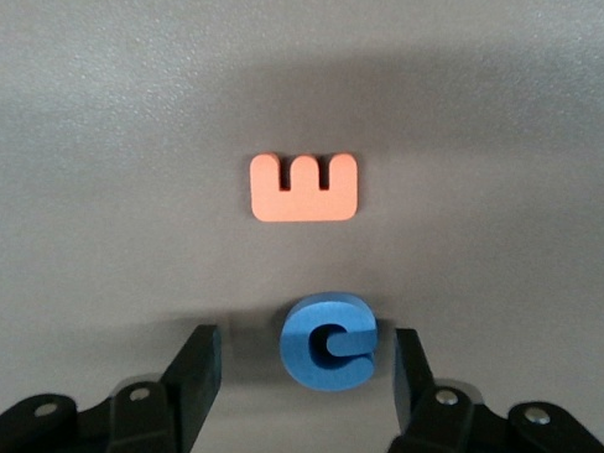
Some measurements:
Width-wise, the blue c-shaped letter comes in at 31 mm.
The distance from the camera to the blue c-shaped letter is 157 mm.
